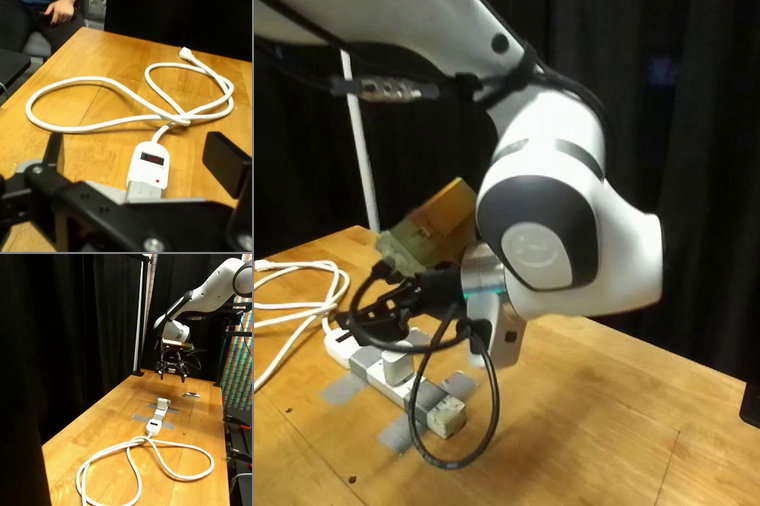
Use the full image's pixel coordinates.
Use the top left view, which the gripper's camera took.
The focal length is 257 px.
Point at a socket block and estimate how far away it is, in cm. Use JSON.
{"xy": [148, 166], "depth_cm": 33.9}
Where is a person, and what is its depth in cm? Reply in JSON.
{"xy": [61, 12], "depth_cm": 115.4}
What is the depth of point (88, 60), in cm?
60.4
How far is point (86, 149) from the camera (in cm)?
40.1
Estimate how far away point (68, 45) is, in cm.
65.5
